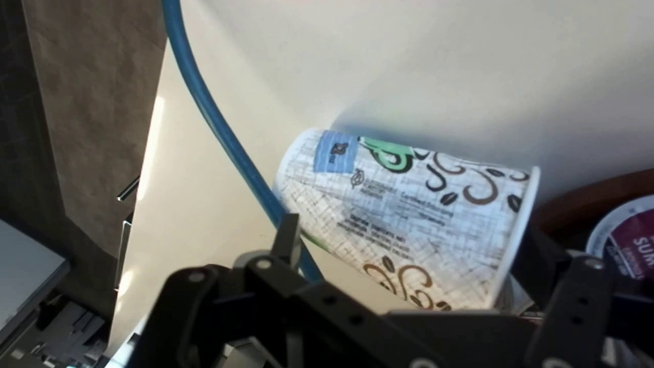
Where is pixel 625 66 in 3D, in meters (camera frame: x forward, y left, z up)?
(0.140, -0.111, 0.044)

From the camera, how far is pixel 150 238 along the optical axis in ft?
1.690

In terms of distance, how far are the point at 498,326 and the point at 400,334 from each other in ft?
0.098

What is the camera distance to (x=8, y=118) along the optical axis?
275.5 centimetres

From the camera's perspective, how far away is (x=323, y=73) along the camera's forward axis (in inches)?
7.78

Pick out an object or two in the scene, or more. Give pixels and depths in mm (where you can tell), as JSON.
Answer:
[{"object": "blue-green cable", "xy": [224, 132]}, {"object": "styrofoam cup", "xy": [403, 214], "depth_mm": 161}]

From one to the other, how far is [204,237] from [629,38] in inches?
15.99

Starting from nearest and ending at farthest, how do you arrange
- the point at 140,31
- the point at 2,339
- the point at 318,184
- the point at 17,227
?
1. the point at 318,184
2. the point at 140,31
3. the point at 2,339
4. the point at 17,227

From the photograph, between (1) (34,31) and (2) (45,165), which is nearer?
(1) (34,31)

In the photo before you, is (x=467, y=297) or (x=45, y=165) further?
(x=45, y=165)

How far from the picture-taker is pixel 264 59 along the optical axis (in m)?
0.207

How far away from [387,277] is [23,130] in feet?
11.574

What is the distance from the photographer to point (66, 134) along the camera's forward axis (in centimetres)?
256.3

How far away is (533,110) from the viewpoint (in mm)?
167

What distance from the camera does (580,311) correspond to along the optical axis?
87 mm

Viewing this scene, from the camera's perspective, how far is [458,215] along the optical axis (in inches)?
5.95

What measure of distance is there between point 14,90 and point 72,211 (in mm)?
1765

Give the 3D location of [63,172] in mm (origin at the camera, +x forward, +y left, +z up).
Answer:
(3121, 2211, 109)
